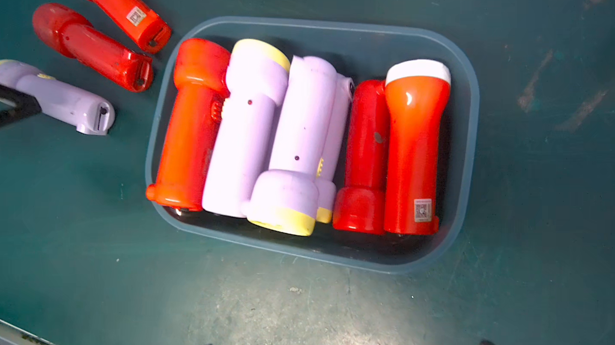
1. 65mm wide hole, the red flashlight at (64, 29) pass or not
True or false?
true
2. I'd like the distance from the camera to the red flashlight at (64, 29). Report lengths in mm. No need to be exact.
290
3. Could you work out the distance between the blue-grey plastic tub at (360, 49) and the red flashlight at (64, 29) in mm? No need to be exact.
305
